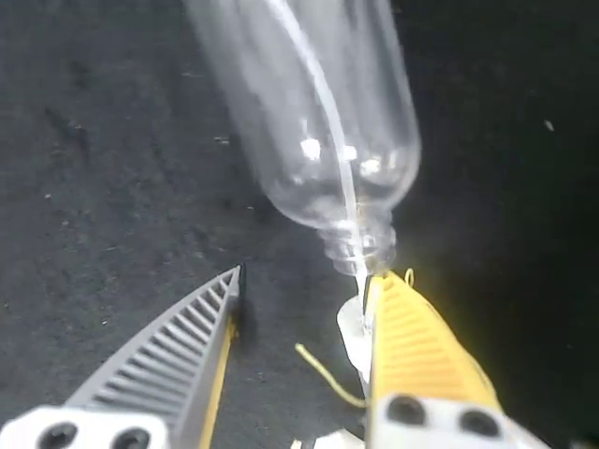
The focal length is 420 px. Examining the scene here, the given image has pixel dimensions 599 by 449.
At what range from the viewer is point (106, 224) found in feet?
0.519

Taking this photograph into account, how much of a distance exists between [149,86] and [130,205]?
43 millimetres

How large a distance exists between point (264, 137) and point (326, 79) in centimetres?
2.6

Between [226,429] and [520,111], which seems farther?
[226,429]

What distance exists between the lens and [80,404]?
0.081 metres

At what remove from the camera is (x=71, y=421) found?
0.233ft

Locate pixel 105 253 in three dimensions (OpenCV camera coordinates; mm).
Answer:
(-71, 13, 163)

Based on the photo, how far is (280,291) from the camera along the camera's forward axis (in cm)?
16.4

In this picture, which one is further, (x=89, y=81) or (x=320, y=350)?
(x=320, y=350)

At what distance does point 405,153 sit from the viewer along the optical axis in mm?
138

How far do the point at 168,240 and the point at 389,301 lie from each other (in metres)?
0.085

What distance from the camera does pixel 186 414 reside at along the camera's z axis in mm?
83

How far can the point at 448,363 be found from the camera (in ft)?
0.303

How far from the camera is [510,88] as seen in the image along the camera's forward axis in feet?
0.441

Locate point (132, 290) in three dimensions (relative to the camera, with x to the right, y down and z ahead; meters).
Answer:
(-0.062, 0.028, 0.168)

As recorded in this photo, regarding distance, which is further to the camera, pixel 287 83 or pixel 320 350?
pixel 320 350

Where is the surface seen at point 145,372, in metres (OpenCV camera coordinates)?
(-0.031, 0.032, 0.091)

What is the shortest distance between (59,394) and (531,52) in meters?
0.223

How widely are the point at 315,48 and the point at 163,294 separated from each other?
0.351 ft

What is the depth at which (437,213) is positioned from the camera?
0.489 feet

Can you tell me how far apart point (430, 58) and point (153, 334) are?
0.373ft
